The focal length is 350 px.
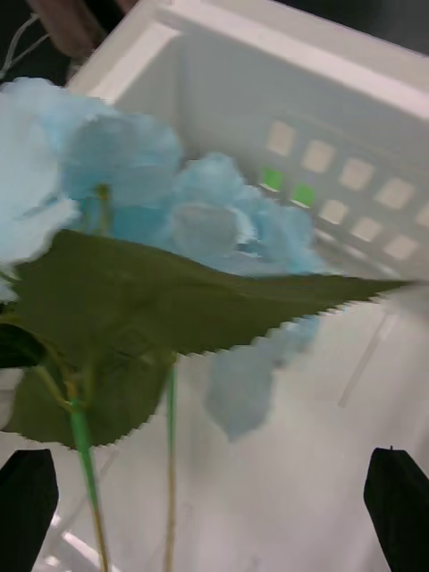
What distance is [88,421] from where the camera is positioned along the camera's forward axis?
212 mm

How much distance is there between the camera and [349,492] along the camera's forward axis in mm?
215

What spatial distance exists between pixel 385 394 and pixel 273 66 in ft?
0.69

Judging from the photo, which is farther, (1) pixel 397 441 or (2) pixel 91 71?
(1) pixel 397 441

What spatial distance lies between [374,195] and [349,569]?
0.22m

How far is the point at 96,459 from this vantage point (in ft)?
0.74

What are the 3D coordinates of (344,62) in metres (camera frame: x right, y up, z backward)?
(0.065, 0.110, -0.171)

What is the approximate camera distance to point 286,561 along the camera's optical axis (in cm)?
20.6

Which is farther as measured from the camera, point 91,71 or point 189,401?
point 189,401

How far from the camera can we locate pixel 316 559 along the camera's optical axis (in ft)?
0.68

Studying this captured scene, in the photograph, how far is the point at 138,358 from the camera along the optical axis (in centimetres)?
24.5

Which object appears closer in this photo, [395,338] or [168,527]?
[168,527]

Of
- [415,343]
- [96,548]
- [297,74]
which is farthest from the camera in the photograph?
[415,343]

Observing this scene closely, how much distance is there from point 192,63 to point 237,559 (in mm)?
297

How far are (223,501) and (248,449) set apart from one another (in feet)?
0.11

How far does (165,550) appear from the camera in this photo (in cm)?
21.0

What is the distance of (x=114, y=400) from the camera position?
22.6 centimetres

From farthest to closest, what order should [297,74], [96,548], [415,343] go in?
[415,343] > [96,548] > [297,74]

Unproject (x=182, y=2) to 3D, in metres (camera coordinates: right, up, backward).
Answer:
(-0.016, 0.154, -0.187)

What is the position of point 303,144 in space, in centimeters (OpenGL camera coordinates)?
(5.5, 8.5, -21.0)

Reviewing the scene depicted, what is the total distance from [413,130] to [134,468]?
0.819 feet

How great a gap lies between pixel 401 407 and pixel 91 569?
218 mm

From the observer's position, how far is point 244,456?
0.737 ft
